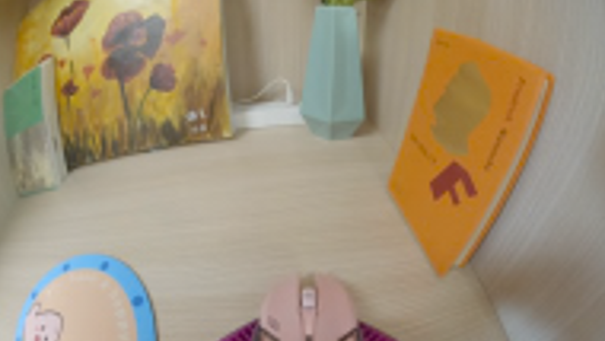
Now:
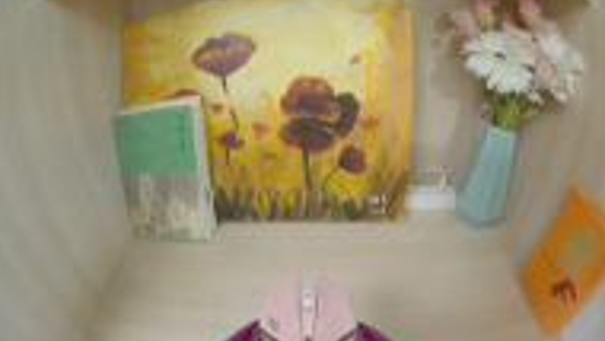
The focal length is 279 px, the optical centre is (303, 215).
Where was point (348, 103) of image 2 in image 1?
[154, 24]
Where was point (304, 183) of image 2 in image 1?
[123, 112]
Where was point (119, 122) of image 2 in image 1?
[5, 97]
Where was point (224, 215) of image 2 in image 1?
[72, 160]
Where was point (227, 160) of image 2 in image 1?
[68, 107]
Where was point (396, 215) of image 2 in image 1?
[220, 130]
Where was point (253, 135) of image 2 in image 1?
[83, 78]
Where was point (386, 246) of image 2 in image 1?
[201, 164]
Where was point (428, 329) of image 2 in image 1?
[213, 250]
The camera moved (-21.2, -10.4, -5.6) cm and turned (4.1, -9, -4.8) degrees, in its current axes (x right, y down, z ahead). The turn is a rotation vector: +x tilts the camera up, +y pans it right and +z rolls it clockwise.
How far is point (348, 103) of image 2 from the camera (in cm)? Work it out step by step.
Same point in image 1: (154, 24)
Lens distortion: too large to triangulate
Estimated depth ≈ 39.2 cm
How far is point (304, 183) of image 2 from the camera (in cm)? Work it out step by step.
Same point in image 1: (123, 112)
Lens distortion: too large to triangulate
Estimated depth ≈ 45.6 cm
